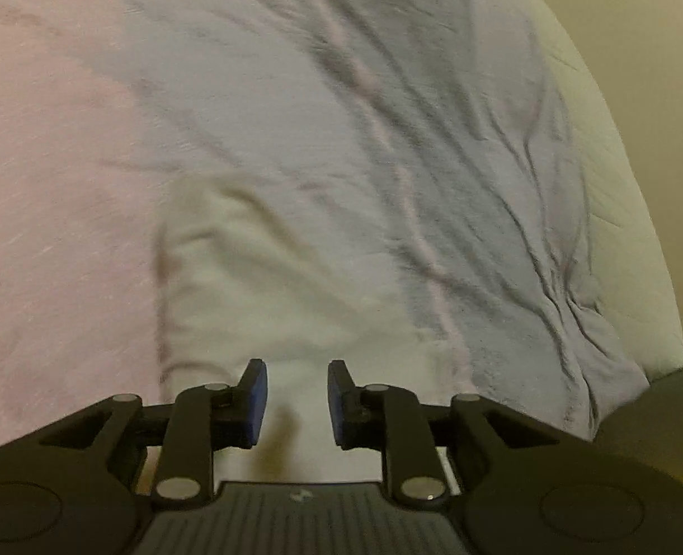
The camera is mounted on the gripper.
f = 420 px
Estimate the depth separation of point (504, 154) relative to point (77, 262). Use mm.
Roughly 458 mm.

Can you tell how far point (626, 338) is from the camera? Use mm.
Roughly 688 mm.

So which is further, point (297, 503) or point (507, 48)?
Point (507, 48).

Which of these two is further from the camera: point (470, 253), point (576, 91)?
Point (576, 91).

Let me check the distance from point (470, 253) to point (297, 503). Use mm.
Roughly 441 mm.

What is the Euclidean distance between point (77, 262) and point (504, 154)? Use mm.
Roughly 640 mm.

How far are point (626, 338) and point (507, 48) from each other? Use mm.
Roughly 585 mm.

